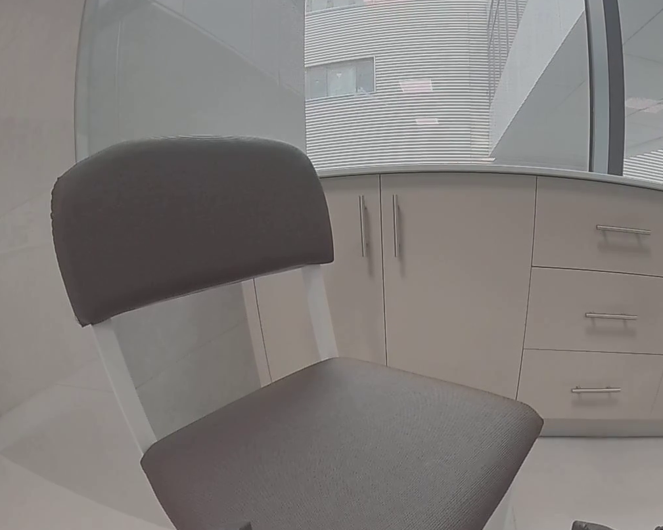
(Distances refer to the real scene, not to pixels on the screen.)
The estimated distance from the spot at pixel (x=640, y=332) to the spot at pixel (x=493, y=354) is 16.8 in.
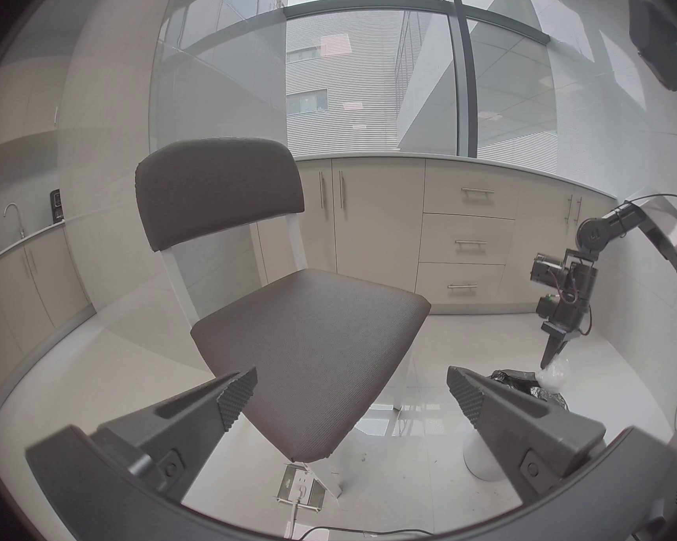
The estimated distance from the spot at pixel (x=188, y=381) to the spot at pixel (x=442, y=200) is 51.8 in.
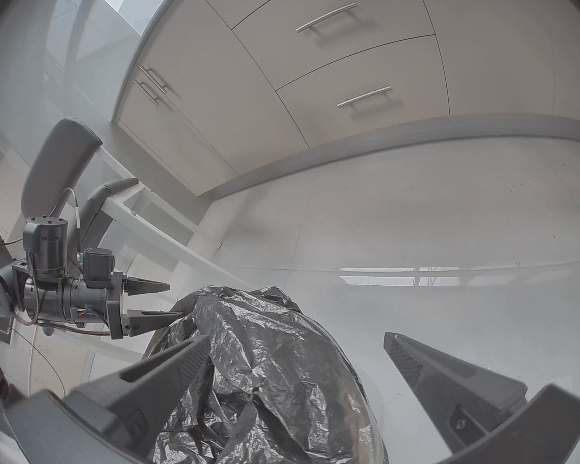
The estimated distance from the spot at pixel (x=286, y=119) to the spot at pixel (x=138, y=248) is 35.5 in.
